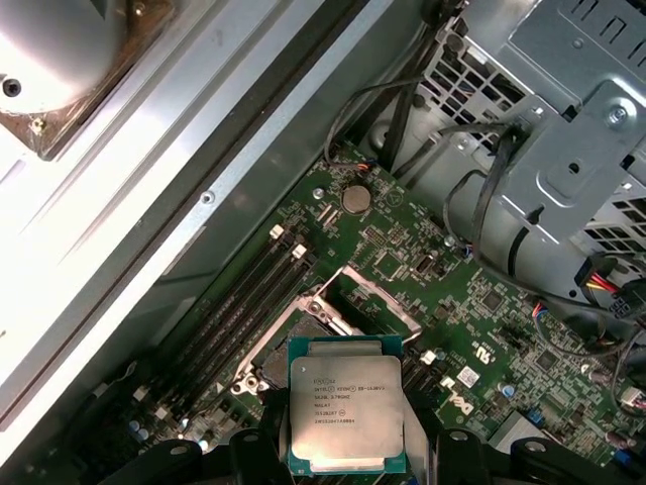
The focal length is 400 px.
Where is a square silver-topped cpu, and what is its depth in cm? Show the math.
Position in the image: (346, 399)
Edges: (346, 357), (346, 459)
Size in the image = 459 - 357 = 102 px
Actual size ≈ 3.6 cm
Depth = focal length · actual size / size in the image = 400 · 3.6 / 102 = 14.1 cm
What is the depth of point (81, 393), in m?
0.224
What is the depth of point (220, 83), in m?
0.304
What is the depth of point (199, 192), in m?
0.144
